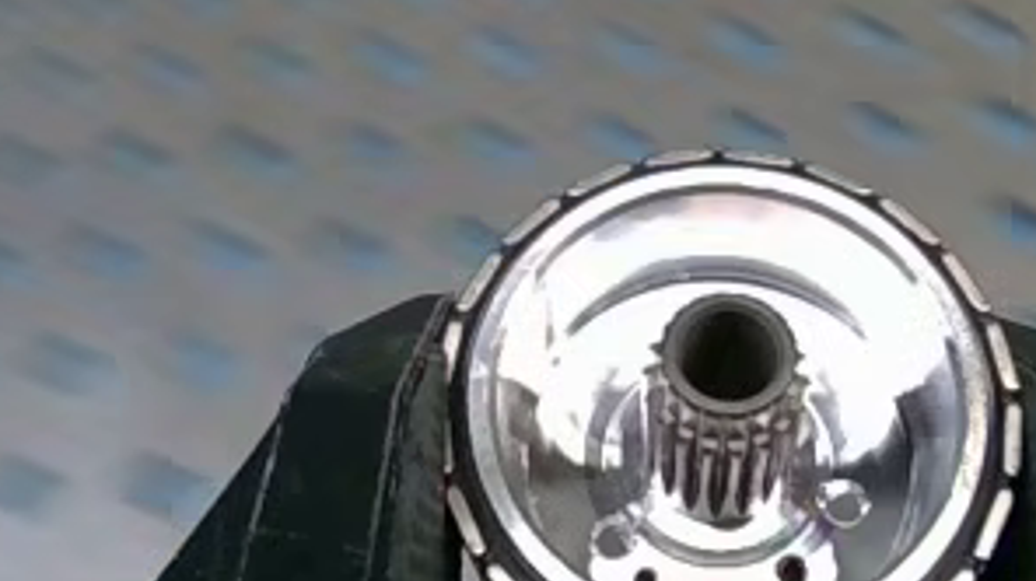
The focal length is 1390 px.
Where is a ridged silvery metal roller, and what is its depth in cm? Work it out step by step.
Position in the image: (729, 477)
Endpoints: (453, 451), (1020, 451)
Span in the image = 1020 - 453 = 567 px
True span: about 3.5 cm
Distance = focal length * true span / span in the image = 1390 * 3.5 / 567 = 8.6 cm
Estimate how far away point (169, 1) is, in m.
0.190
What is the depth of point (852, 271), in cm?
9.2
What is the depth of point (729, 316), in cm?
8.6
